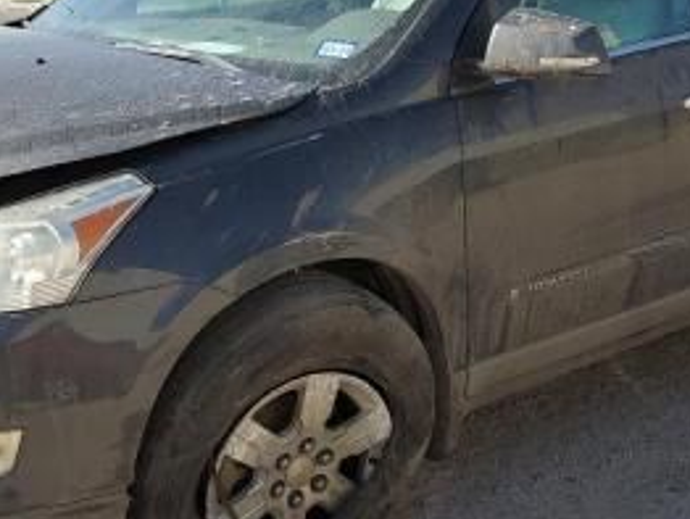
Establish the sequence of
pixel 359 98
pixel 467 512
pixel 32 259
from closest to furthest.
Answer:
1. pixel 32 259
2. pixel 359 98
3. pixel 467 512

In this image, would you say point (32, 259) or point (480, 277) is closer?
point (32, 259)

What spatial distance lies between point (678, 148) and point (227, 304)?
61.2 inches

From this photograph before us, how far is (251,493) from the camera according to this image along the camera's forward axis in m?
3.03

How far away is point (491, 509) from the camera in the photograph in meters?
3.61

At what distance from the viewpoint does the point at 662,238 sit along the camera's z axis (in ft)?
12.2

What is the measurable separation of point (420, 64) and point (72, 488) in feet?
4.28

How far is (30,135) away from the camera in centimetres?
273

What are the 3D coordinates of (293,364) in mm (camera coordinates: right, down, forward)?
(-119, 242, 2957)

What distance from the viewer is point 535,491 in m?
3.71

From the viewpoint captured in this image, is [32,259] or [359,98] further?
[359,98]

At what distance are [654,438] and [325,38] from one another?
5.60 ft

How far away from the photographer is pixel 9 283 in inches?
101

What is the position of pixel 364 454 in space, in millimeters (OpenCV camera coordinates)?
(49, 490, 3234)

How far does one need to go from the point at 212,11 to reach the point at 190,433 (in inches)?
56.4

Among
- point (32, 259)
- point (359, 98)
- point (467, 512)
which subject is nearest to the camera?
point (32, 259)

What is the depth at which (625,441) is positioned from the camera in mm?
4041

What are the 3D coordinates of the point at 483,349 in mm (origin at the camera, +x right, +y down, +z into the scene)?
(363, 235, 3378)

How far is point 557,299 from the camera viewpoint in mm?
3499

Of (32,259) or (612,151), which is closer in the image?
(32,259)

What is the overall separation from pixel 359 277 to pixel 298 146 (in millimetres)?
436

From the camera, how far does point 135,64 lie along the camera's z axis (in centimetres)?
328

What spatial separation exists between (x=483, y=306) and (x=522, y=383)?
0.35m
